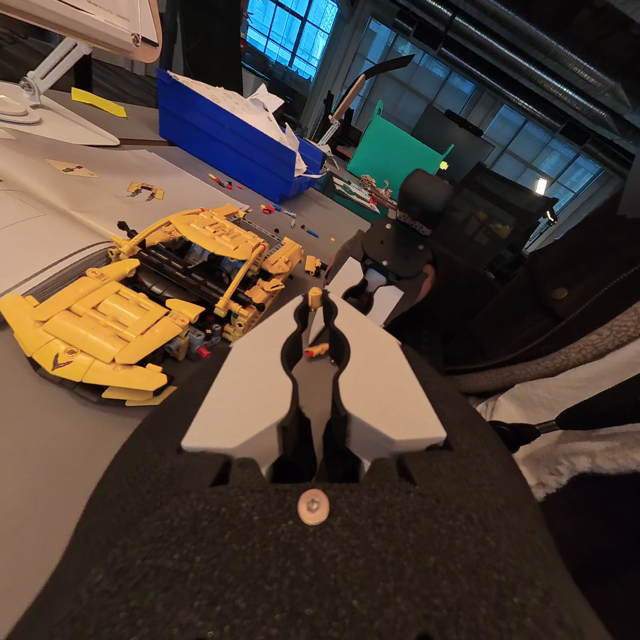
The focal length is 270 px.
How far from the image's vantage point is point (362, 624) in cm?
3.8

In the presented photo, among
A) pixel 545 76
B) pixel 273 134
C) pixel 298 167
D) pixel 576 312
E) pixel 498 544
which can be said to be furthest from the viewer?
pixel 545 76

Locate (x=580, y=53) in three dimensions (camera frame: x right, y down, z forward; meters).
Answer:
(3.581, -3.663, 3.695)

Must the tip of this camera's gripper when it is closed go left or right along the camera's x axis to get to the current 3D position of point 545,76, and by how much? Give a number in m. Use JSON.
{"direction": "right", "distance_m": 3.495}

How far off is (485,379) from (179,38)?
3.940m

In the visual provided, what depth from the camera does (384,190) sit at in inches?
49.90

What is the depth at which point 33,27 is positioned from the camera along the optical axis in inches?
108.93

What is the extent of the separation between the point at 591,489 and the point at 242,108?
2.507 ft

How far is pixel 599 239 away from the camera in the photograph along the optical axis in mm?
275

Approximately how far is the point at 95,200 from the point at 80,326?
199 millimetres

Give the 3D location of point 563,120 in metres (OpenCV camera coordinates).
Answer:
(4.421, -3.622, 4.875)

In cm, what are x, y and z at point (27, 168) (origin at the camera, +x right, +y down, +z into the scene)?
(-27.1, -14.0, 24.9)

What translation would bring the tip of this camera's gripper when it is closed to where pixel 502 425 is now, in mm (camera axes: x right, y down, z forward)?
(184, 120, 118)

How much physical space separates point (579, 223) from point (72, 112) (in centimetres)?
72.5

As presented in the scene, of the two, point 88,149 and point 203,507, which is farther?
point 88,149

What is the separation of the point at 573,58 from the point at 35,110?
604.1cm

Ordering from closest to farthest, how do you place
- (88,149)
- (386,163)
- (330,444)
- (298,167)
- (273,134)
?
(330,444)
(88,149)
(273,134)
(298,167)
(386,163)

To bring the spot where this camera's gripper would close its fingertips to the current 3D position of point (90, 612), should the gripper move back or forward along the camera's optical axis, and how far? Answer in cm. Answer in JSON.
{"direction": "back", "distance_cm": 11.4}

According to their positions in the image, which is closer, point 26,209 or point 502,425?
point 26,209

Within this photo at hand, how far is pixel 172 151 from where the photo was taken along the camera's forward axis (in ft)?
1.629

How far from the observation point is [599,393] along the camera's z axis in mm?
223

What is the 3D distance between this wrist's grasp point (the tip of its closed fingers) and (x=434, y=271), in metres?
0.264

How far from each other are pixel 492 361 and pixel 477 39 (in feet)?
20.725

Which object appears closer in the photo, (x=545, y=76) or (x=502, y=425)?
(x=502, y=425)

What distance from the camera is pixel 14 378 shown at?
0.490 feet

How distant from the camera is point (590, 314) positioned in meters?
0.256

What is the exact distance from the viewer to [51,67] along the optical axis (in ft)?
1.172
